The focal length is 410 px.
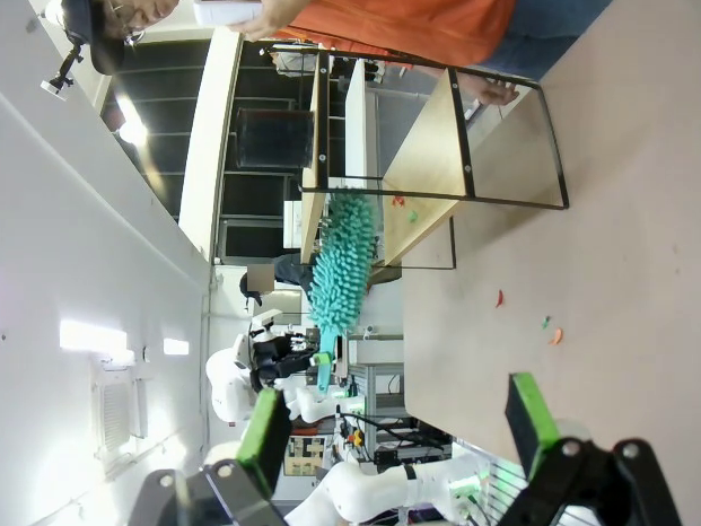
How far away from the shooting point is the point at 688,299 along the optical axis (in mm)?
302

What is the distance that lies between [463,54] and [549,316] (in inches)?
20.29

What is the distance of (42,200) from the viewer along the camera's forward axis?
6.668 ft

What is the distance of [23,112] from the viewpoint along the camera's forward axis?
166.1 cm

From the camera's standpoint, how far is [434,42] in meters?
0.692

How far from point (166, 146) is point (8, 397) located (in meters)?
4.596

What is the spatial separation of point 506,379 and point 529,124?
0.437 metres

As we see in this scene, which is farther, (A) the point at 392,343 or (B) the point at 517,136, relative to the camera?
(A) the point at 392,343

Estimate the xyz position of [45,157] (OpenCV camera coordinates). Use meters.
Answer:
(-1.886, -0.676, 2.004)

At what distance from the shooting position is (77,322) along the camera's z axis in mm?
2500

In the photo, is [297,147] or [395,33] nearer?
[297,147]

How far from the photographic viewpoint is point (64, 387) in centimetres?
223.4

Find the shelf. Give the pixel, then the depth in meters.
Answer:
(428, 150), 0.613 meters

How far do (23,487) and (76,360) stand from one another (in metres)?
1.083

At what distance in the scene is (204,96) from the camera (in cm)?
558.0

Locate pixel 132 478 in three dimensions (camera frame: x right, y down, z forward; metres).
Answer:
(-1.972, 1.938, 3.005)

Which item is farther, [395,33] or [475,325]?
[475,325]

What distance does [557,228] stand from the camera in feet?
1.776
